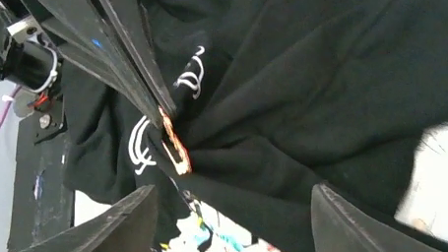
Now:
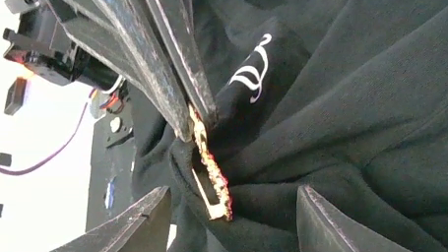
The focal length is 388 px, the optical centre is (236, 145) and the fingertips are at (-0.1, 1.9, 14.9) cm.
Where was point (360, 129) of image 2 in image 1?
[266, 111]
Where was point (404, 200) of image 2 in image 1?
[298, 154]
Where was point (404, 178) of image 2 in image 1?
[296, 141]
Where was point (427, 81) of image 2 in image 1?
[307, 77]
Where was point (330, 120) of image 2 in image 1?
[248, 106]
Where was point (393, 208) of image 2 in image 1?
[294, 160]
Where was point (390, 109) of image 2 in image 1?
[285, 97]
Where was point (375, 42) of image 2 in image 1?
[275, 50]
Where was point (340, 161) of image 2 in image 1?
[254, 133]
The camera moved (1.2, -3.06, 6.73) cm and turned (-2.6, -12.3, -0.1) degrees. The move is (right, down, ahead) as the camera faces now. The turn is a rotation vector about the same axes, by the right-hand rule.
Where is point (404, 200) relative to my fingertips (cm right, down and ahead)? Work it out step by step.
In image 1: (298, 154)
Lens distortion: small
With the camera's turn undone = (298, 154) rotated by (2.6, 12.3, 0.1) degrees = (388, 137)
Parallax in y = 137 - 200 = -63 px
Pixels from centre = 137 - 145 = -8 px
Depth = (focal length * move down - pixels from centre * move ahead) / parallax = (388 * (-3.06) - (-8) * 6.73) / (-63) = (-1187.28 - (-53.84)) / (-63) = -1133.44 / (-63) = 18.0 cm
Right of the camera = (x - centre x) * depth / focal length = (404 - 236) * 18.0 / 388 = 7.8 cm
Down from the camera = (y - centre y) * depth / focal length = (200 - 145) * 18.0 / 388 = 2.6 cm
Offset = (right, down, depth) - fingertips = (7.8, 2.6, 18.0) - (-0.1, 1.9, 14.9) = (7.9, 0.7, 3.1) cm
Between the fingers? no
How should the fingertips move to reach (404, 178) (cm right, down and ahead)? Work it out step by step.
In image 1: (296, 141)
Lens distortion: small
With the camera's turn undone = (296, 141) rotated by (2.6, 12.3, 0.1) degrees = (386, 123)
Parallax in y = 123 - 178 = -55 px
Pixels from centre = 123 - 145 = -22 px
Depth = (focal length * move down - pixels from centre * move ahead) / parallax = (388 * (-3.06) - (-22) * 6.73) / (-55) = (-1187.28 - (-148.06)) / (-55) = -1039.22 / (-55) = 18.9 cm
Right of the camera = (x - centre x) * depth / focal length = (404 - 236) * 18.9 / 388 = 8.2 cm
Down from the camera = (y - centre y) * depth / focal length = (178 - 145) * 18.9 / 388 = 1.6 cm
Offset = (right, down, depth) - fingertips = (8.2, 1.6, 18.9) - (-0.1, 1.9, 14.9) = (8.3, -0.3, 4.0) cm
Between the fingers? no
